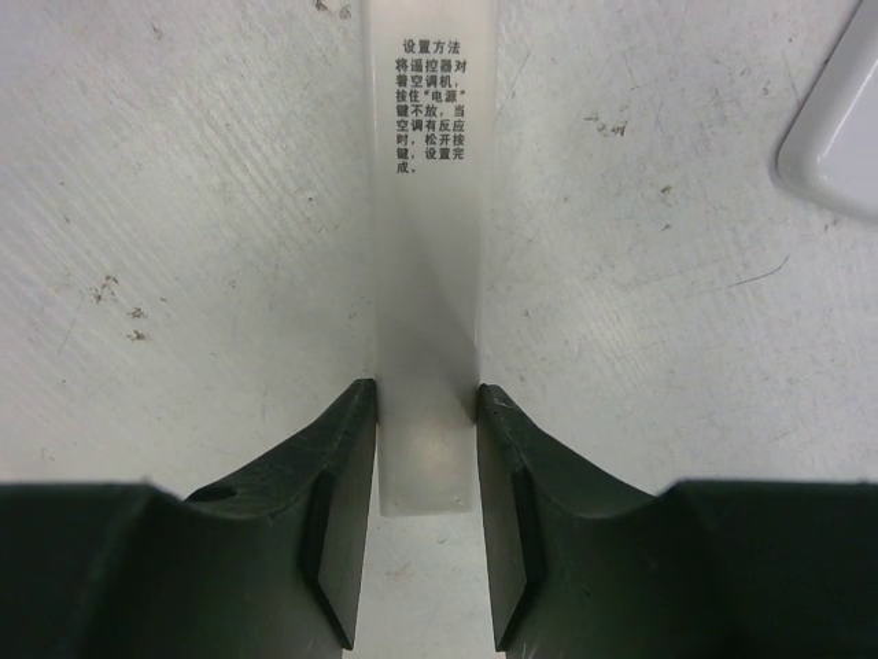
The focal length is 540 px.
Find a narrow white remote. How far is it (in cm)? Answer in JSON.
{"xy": [425, 206], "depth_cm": 12.7}
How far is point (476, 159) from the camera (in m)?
0.123
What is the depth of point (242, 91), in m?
0.138
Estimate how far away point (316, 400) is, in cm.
17.7
